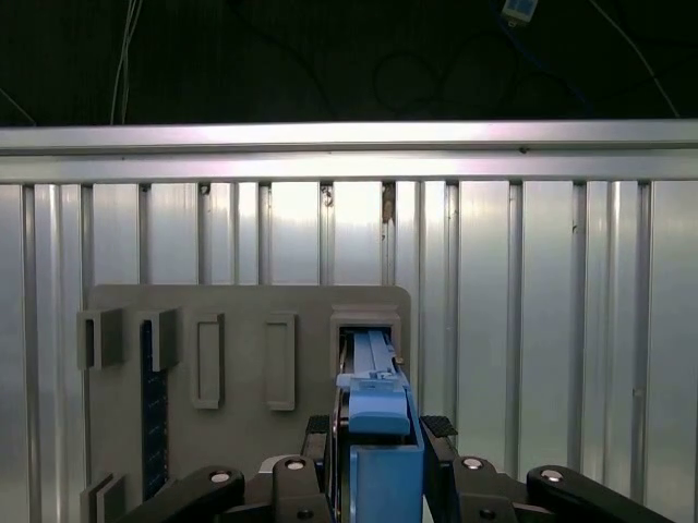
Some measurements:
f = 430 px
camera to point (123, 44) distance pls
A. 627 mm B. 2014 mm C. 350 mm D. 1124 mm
D
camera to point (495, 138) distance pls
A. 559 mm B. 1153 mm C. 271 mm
C
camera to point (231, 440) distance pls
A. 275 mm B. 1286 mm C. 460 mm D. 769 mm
A
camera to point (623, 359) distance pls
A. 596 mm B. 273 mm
B
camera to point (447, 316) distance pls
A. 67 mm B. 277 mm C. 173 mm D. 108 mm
B
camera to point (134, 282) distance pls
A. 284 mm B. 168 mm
A
